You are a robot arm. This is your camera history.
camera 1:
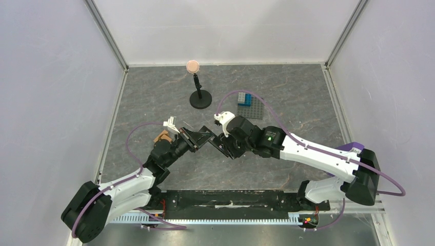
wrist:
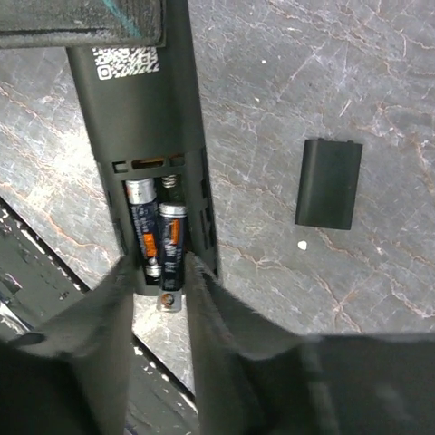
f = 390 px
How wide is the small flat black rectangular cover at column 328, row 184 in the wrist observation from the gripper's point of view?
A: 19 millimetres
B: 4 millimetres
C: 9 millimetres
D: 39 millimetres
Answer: D
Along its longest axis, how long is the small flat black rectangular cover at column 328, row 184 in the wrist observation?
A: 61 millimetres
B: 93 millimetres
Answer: A
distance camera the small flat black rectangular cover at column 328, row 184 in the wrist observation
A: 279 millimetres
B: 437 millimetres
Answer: A
